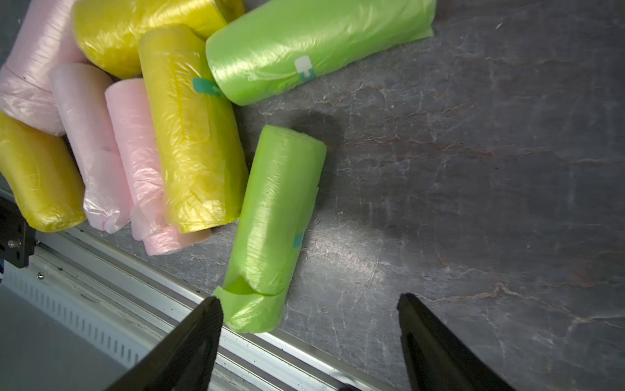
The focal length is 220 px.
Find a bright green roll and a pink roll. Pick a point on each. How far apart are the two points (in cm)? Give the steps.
Bright green roll: pixel (296, 39), depth ≈ 13.8 cm
Pink roll: pixel (81, 83), depth ≈ 19.0 cm
Difference across the image ≈ 19.0 cm
Depth difference = 19.0 - 13.8 = 5.2 cm
Distance = sqrt(difference across the image^2 + depth difference^2) = sqrt(19.0^2 + 5.2^2) = 19.7 cm
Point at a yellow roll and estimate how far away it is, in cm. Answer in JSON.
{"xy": [200, 150], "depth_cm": 15.3}
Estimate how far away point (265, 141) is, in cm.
14.9
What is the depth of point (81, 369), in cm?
28.3
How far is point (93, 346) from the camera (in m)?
0.274
